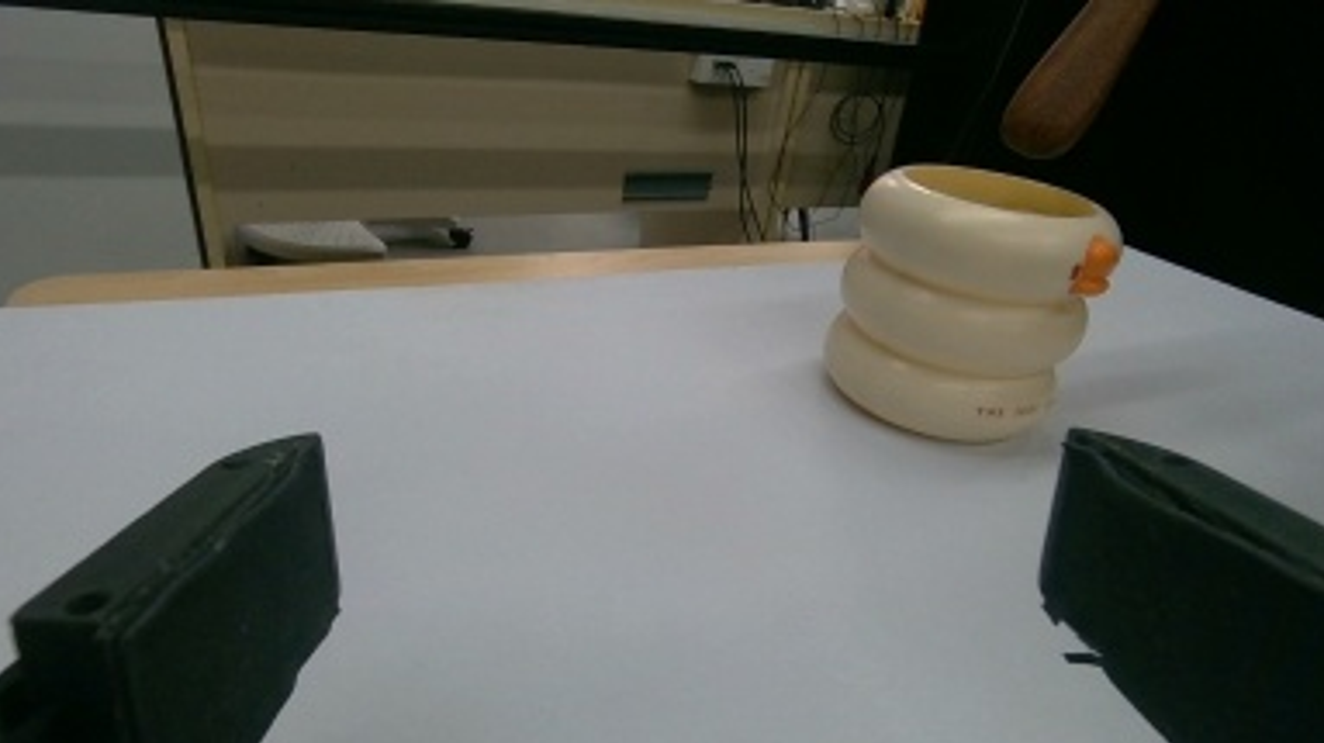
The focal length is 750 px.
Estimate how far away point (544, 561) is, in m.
0.236
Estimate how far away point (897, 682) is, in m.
0.208
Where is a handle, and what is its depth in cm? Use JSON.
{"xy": [1063, 91], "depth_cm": 28.7}
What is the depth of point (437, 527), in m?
0.245
